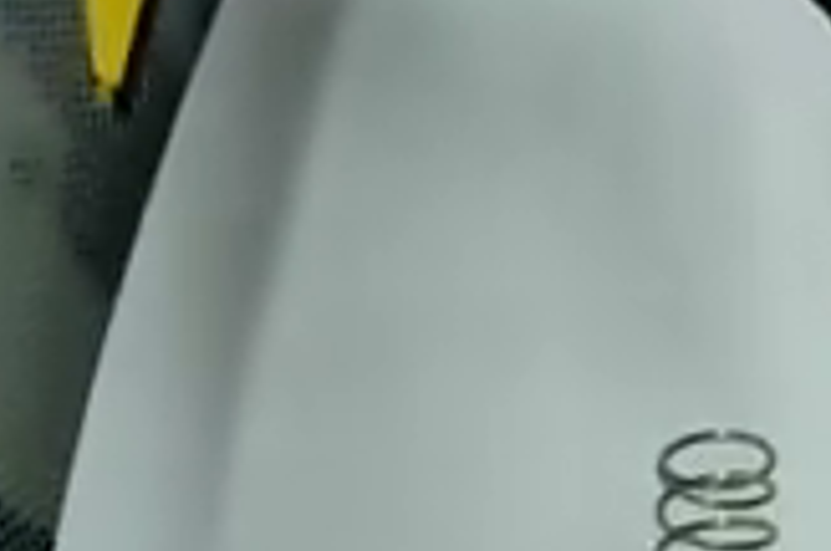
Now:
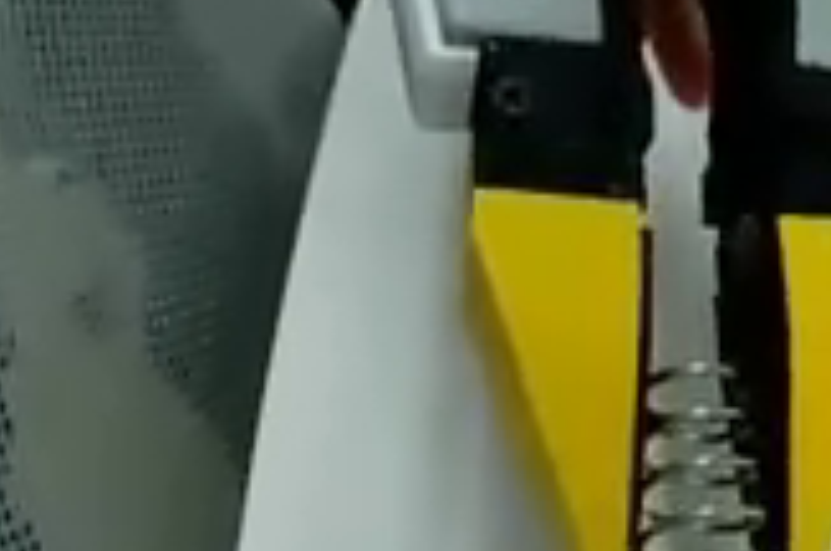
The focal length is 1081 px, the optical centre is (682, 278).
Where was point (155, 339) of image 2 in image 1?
[18, 238]
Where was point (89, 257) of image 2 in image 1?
out of view
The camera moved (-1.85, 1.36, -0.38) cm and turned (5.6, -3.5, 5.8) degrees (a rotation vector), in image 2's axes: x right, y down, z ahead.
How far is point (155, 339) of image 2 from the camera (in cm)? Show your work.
Same point in image 1: (18, 238)
Lens distortion: too large to triangulate
Estimated depth ≈ 23.5 cm
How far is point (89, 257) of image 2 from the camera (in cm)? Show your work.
Same point in image 1: out of view, so can't triangulate
Estimated depth ≈ 22.1 cm
